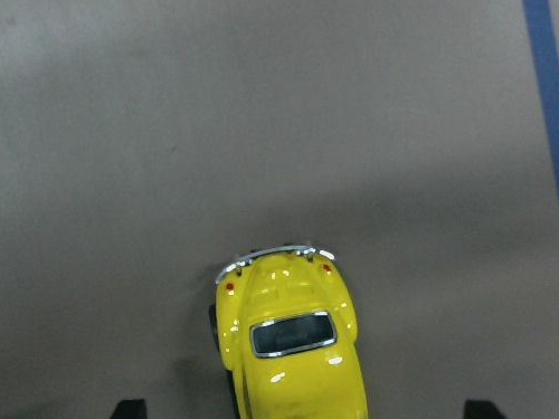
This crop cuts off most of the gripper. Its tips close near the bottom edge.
how much to nudge the hand left or right for the yellow beetle car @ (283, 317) Answer: 0.2 in to the left, roughly.
How much distance separates the camera from the yellow beetle car? Answer: About 6.1 in from the camera.
